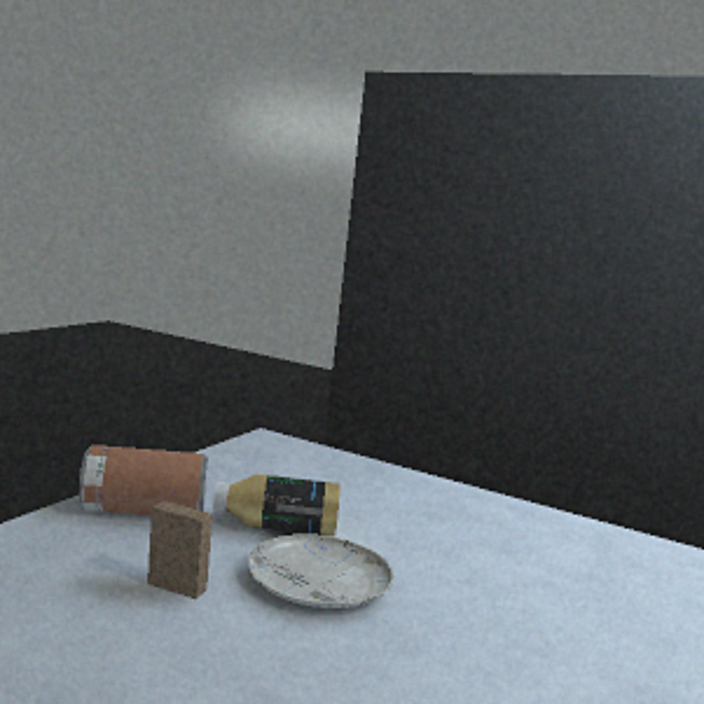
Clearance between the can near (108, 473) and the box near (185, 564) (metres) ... 0.101 m
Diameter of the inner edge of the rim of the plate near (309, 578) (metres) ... 0.126 m
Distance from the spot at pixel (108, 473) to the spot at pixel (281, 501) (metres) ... 0.172 m
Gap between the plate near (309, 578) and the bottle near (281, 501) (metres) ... 0.012 m
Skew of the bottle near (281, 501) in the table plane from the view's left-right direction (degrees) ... 1 deg
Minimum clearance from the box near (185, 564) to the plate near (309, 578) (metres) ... 0.038 m
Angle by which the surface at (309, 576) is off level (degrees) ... 0 deg
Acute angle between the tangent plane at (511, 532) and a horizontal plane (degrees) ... 0 deg
